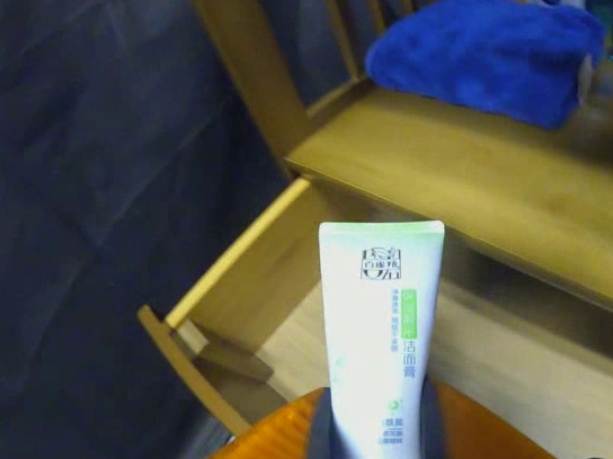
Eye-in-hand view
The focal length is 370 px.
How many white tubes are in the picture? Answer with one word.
One
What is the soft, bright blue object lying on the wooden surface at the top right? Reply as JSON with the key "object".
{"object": "folded cloth or towel"}
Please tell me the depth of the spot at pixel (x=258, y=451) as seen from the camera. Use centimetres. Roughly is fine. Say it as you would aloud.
Eight centimetres
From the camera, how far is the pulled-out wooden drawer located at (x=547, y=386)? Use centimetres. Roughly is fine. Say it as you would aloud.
Twenty-three centimetres
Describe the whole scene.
A gripper with orange parts holds up a white tube with green and dark Chinese lettering. Behind it is light wooden furniture with an open, drawer-like compartment, and something bright blue and soft rests on the surface above. A dark, wrinkled fabric fills the left side of the view.
